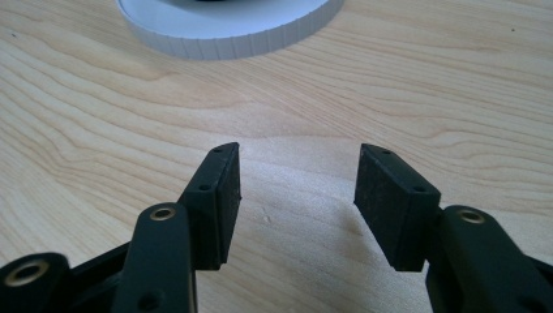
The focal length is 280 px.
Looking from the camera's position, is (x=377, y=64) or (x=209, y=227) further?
(x=377, y=64)

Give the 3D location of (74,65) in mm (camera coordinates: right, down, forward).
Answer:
(-130, -58, 181)

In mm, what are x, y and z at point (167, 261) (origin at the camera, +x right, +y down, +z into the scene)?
(-20, 20, 53)

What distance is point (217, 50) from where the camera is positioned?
168mm

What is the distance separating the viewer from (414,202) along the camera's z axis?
7.0 centimetres

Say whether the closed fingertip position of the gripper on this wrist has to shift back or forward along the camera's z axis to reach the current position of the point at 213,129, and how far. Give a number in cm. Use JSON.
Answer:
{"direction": "forward", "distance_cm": 3.3}

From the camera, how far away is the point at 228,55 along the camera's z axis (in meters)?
0.170

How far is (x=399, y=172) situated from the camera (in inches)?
3.14

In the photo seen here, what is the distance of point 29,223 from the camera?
12.5 cm

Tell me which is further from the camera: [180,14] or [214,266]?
[180,14]

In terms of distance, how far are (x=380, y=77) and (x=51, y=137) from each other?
181 millimetres

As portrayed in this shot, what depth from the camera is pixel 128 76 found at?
0.566 ft

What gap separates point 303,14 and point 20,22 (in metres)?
0.215

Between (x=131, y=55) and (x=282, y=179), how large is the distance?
0.135 m

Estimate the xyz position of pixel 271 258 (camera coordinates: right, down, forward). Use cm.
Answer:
(-0.2, 4.0, 11.0)

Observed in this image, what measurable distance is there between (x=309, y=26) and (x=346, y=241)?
13.1cm

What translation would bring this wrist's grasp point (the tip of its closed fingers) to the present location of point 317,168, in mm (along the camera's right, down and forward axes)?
(10, -1, 17)

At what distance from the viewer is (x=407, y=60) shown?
0.530 ft

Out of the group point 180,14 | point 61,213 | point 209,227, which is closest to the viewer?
point 209,227

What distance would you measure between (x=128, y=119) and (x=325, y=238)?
0.394ft

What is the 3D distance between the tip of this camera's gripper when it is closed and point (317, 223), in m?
0.023

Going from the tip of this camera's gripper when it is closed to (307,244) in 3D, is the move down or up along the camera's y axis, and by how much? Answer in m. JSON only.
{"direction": "down", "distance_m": 0.028}

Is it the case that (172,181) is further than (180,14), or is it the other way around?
(180,14)

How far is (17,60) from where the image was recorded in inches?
7.43

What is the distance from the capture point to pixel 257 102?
6.03 inches

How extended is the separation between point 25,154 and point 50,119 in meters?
0.024

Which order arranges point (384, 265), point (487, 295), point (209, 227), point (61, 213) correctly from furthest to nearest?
point (61, 213)
point (384, 265)
point (209, 227)
point (487, 295)
